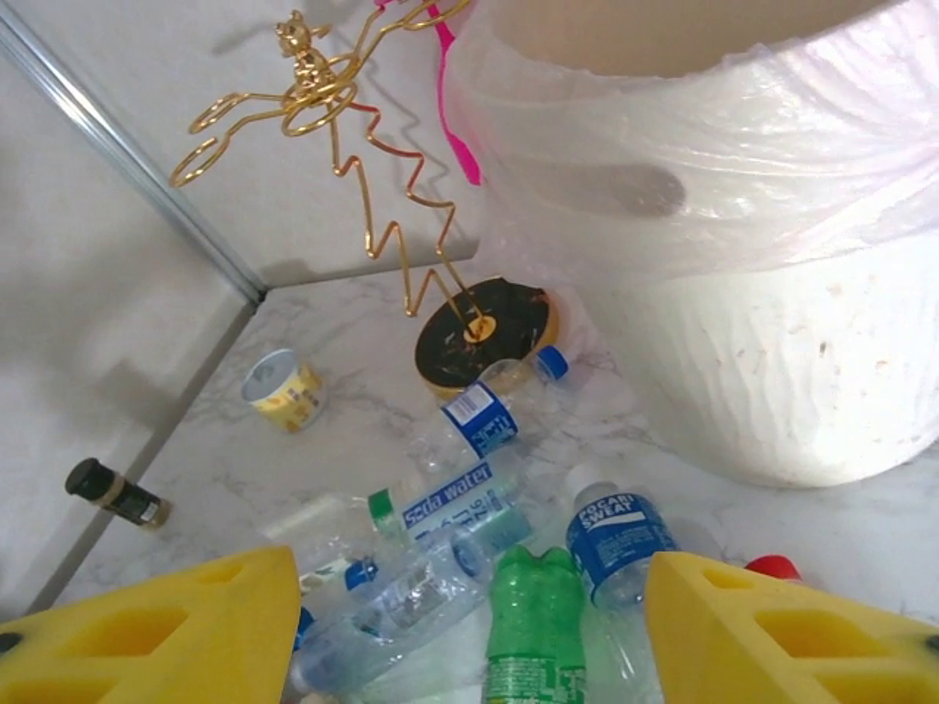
In this image, the green bottle at pixel x=536, y=649 sits on the gripper's right.
The lateral correction needed for the Pocari Sweat bottle at pixel x=618, y=528 is to the right.
Seen from the camera, the Pocari Sweat bottle at pixel x=618, y=528 lies at a depth of 34.3 centimetres.
Looking through the wrist camera, the vertical separation between the gripper's forward line and the green bottle at pixel x=536, y=649 is 21.5 centimetres down.
